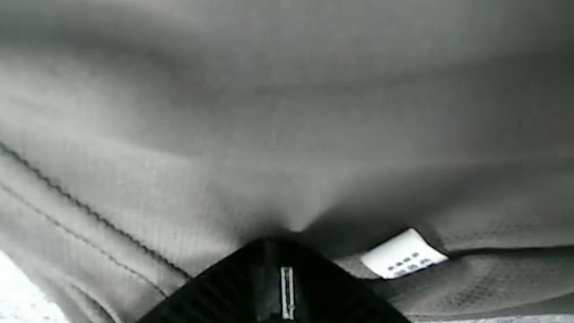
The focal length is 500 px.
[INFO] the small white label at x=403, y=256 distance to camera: 0.145 meters.
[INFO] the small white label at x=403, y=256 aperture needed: 0.020 meters.
